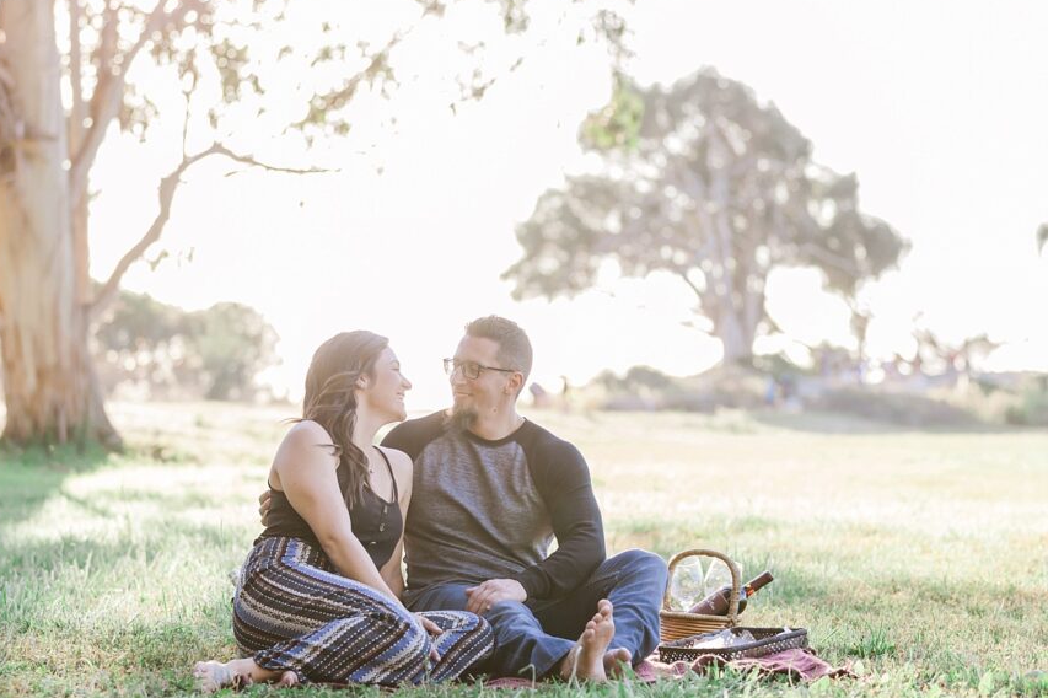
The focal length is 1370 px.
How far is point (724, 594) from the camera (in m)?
5.434
